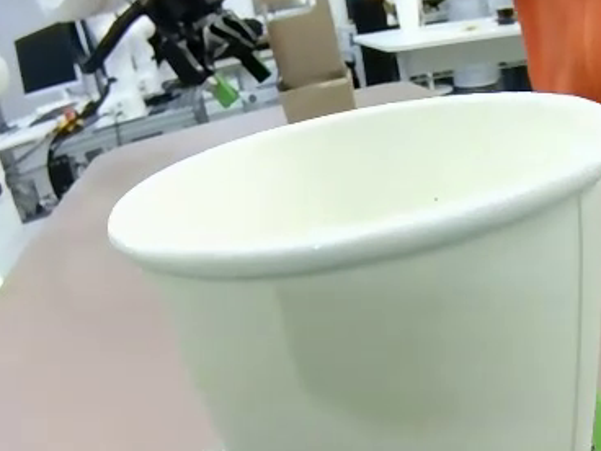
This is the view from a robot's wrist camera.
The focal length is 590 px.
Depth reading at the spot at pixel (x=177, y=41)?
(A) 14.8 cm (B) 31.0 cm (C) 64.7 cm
(C) 64.7 cm

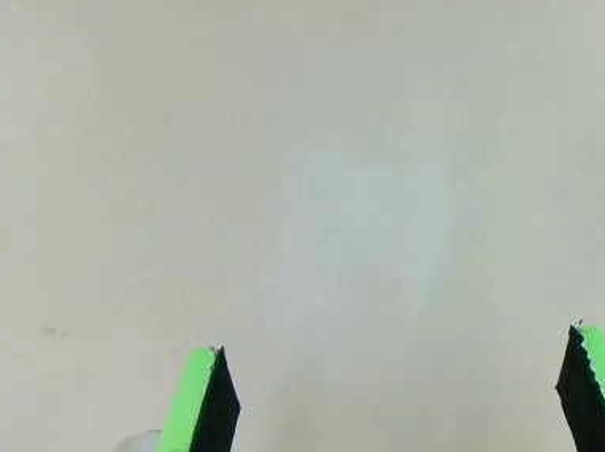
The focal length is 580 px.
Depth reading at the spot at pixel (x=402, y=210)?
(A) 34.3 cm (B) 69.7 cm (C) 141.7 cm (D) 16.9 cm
(A) 34.3 cm

